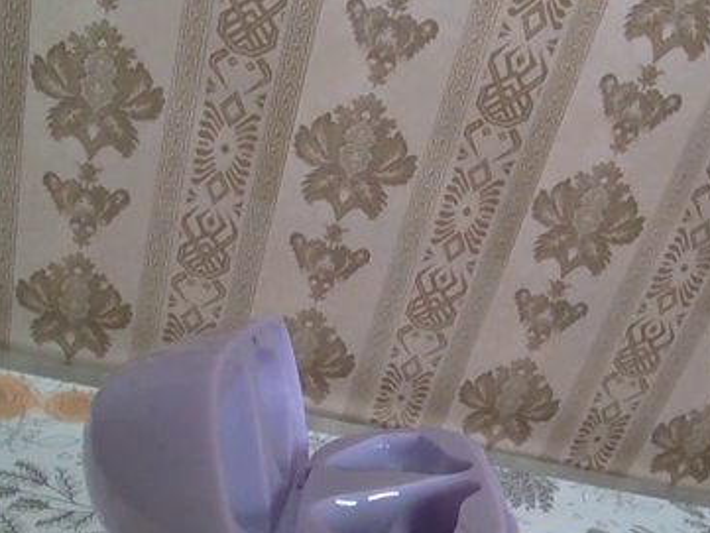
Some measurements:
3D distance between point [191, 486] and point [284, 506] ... 12 mm
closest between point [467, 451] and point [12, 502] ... point [467, 451]
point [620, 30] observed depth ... 401 mm
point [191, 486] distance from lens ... 64 mm
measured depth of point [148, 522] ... 65 mm
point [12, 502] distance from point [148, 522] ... 342 mm
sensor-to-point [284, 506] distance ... 72 mm
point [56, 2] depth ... 400 mm
